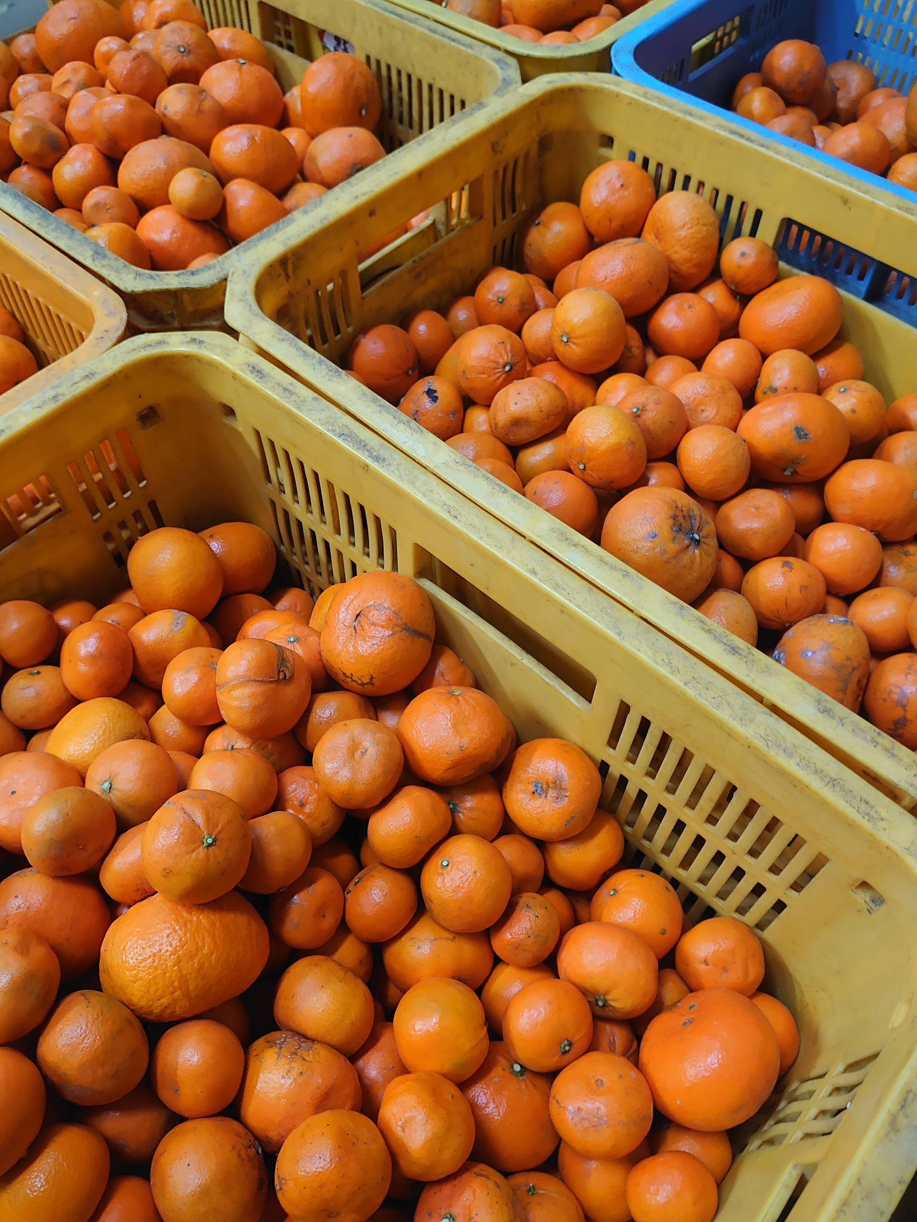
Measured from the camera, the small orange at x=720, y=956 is 59.5cm away.
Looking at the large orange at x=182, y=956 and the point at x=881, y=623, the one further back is the point at x=881, y=623.
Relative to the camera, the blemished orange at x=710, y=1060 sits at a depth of 54.1cm.
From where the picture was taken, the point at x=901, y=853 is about 48.6cm away.
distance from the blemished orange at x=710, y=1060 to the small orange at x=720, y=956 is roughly 6.7cm
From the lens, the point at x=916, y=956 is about 49.4cm away.
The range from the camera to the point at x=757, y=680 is 52.9cm.
